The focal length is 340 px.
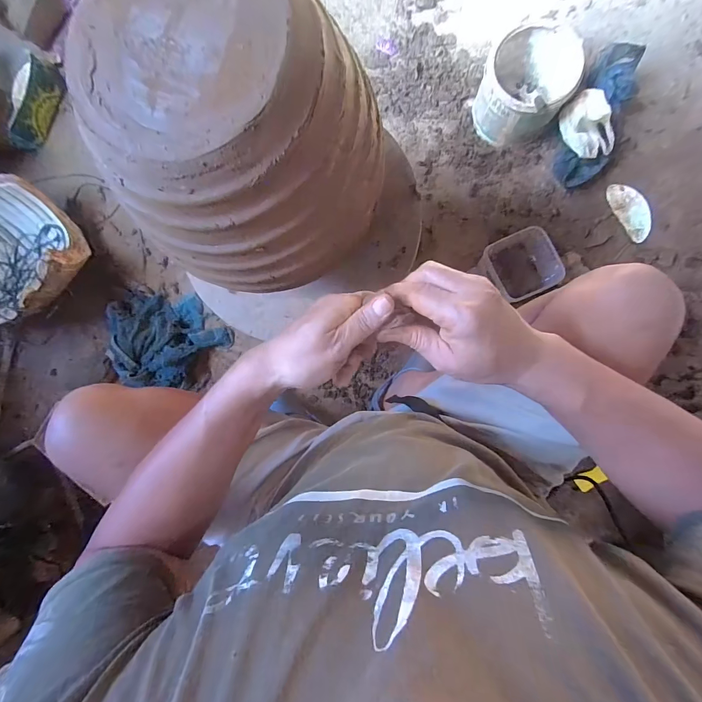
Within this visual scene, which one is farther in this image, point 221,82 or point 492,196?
point 492,196

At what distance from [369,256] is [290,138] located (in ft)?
1.030

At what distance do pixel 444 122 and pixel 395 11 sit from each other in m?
0.297

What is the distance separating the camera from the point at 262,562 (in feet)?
0.744

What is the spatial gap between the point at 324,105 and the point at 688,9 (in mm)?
1032

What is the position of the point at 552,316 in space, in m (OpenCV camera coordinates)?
(0.259, -0.045, 0.444)

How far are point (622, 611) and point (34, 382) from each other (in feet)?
3.811

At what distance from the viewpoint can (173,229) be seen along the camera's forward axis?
0.301 meters

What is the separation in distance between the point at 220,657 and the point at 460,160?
91.9 centimetres

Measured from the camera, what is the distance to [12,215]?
0.816 m

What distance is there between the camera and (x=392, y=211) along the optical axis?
548mm

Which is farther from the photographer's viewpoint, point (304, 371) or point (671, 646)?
point (304, 371)

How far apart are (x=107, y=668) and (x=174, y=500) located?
125 mm

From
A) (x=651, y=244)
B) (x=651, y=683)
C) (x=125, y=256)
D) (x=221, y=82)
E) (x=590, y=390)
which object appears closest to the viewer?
(x=651, y=683)

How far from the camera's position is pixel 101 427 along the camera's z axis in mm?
415

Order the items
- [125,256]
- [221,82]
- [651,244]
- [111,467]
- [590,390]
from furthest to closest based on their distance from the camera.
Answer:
[125,256] > [651,244] > [111,467] > [590,390] > [221,82]

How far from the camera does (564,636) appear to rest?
0.168 meters

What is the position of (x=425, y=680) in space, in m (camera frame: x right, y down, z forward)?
(0.031, 0.138, 0.144)

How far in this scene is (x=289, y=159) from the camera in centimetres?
26.3

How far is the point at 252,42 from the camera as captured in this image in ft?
0.776

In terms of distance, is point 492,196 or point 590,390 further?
point 492,196

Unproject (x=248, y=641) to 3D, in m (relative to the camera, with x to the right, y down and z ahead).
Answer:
(-0.053, 0.151, 0.179)

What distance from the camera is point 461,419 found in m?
0.487
